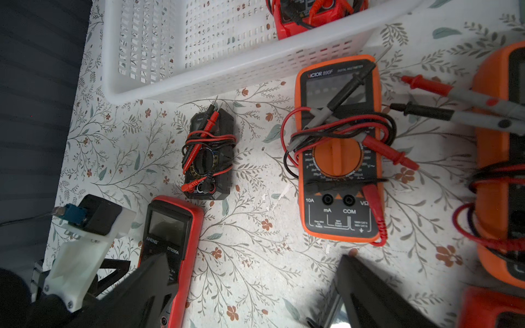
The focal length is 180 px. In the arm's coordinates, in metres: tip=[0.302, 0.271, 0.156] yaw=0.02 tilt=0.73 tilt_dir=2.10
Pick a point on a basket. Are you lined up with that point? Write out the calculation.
Basket: at (184, 50)
Spot straight below the gripper: (304, 223)
Gap right in the picture: about -0.205 m
Gap up in the picture: about 0.279 m
Picture right, in the arm's axes = (cos(yaw), sin(yaw)) = (cos(0.02), sin(0.02)) = (1.000, 0.020)
Picture up, in the arm's axes = (-sin(yaw), cos(yaw)) = (-0.020, 1.000)
Move = gap right * picture right + gap up * picture up = -0.205 * (1.000, 0.020) + 0.279 * (-0.020, 1.000) = (-0.211, 0.275) m
Goal = tip + move = (0.302, 0.271) + (-0.211, 0.275) = (0.091, 0.546) m
Distance to move = sqrt((-0.211)^2 + 0.275^2) = 0.347 m
Lined up (within 0.02 m)? 0.347 >= 0.02, so no
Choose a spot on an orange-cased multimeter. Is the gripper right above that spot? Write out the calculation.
Orange-cased multimeter: at (336, 213)
Spot straight below the gripper: (304, 223)
Gap right in the picture: about 0.039 m
Gap up in the picture: about 0.017 m
Picture right, in the arm's axes = (cos(yaw), sin(yaw)) = (cos(0.02), sin(0.02)) = (1.000, 0.020)
Picture up, in the arm's axes = (-sin(yaw), cos(yaw)) = (-0.020, 1.000)
Move = gap right * picture right + gap up * picture up = 0.039 * (1.000, 0.020) + 0.017 * (-0.020, 1.000) = (0.039, 0.018) m
Goal = tip + move = (0.302, 0.271) + (0.039, 0.018) = (0.341, 0.289) m
Distance to move = sqrt(0.039^2 + 0.018^2) = 0.043 m
Lined up (within 0.02 m)? 0.043 >= 0.02, so no
